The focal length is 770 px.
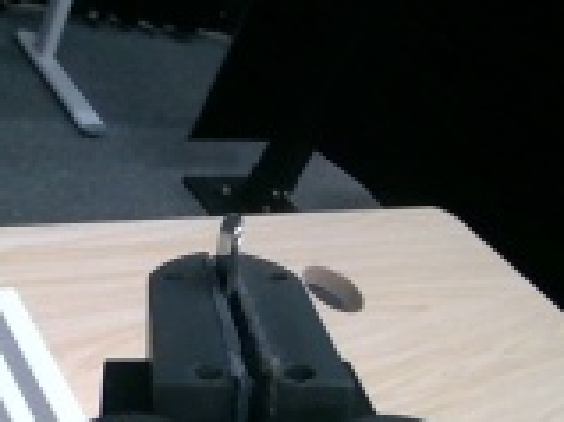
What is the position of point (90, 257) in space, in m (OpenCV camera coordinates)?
(-0.118, 0.028, 0.464)

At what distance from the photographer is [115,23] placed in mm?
2590

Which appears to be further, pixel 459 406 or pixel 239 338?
pixel 459 406

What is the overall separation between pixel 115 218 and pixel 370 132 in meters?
0.630

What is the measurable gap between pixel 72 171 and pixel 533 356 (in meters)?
1.324

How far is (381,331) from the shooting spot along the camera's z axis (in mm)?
556

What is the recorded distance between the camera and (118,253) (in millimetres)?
483

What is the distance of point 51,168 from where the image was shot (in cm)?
171.4

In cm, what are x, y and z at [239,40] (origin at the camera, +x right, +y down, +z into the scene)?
(-9.8, -36.7, 169.8)

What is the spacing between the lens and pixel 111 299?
44.3 centimetres

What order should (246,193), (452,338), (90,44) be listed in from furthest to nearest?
(90,44)
(246,193)
(452,338)

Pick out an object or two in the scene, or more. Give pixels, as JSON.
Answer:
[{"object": "thin handle", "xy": [225, 228]}]

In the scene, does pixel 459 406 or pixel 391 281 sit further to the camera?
pixel 391 281

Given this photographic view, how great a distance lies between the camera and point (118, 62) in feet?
7.738

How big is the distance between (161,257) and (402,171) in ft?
4.357

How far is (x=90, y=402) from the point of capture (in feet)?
1.216

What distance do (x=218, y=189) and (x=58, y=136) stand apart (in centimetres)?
41.8

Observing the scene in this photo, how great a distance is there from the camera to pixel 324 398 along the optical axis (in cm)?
7.9
